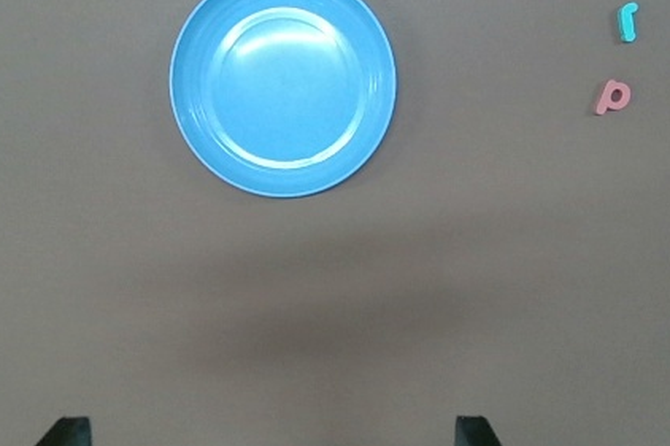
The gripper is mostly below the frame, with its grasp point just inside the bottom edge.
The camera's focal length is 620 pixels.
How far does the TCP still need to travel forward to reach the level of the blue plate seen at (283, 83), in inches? 15.9 inches
